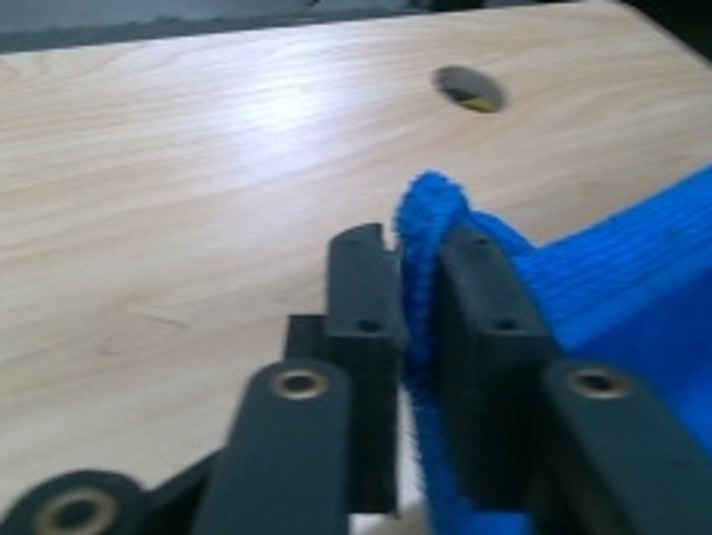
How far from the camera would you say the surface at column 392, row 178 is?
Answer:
33.9 cm
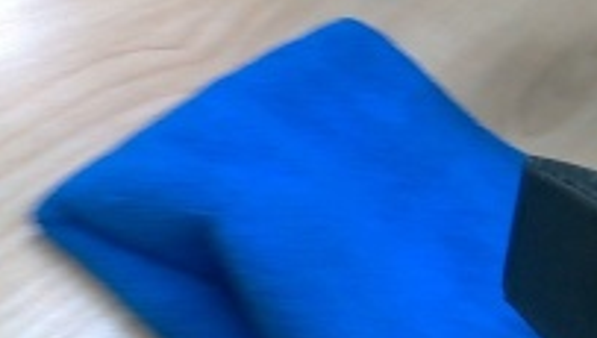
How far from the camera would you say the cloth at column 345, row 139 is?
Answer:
22.1 cm
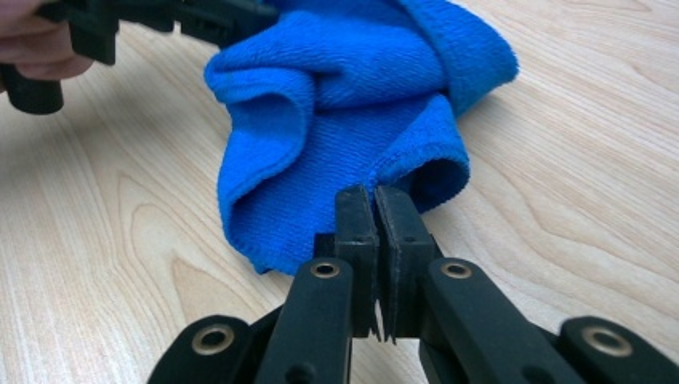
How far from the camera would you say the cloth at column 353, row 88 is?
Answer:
13.3 cm
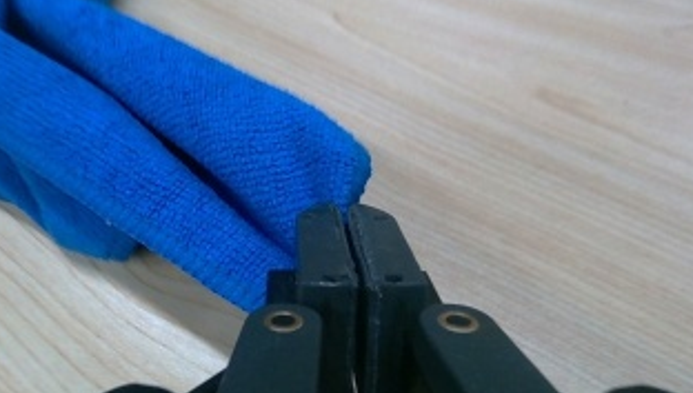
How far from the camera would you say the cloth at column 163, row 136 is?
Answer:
14.1 cm
